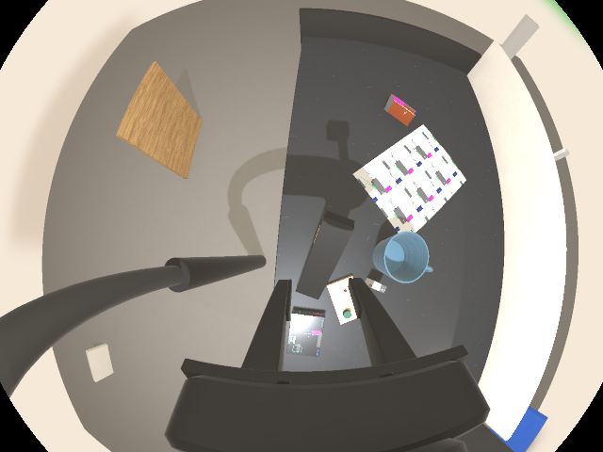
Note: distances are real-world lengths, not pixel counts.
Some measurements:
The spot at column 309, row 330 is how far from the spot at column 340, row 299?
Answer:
9.8 centimeters
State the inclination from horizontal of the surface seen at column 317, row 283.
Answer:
36 deg
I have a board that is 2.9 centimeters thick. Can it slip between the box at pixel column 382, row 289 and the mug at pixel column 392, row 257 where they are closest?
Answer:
No
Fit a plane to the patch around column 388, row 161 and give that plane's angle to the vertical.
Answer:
90 deg
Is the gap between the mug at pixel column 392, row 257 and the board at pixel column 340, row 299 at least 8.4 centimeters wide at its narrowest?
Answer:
No
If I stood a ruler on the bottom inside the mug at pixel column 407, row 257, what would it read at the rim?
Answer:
9.6 centimeters
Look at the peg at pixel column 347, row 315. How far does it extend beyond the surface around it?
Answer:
1.6 centimeters
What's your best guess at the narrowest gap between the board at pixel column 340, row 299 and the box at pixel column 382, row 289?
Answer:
2.1 centimeters
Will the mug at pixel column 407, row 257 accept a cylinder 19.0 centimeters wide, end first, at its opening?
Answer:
No
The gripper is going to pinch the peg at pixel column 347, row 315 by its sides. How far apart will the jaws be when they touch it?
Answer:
1.8 centimeters
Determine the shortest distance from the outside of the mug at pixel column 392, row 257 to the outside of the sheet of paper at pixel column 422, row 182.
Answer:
1.4 centimeters
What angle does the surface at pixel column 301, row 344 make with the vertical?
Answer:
90 deg
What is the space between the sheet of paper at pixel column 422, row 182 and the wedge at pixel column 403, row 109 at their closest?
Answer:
2.2 centimeters
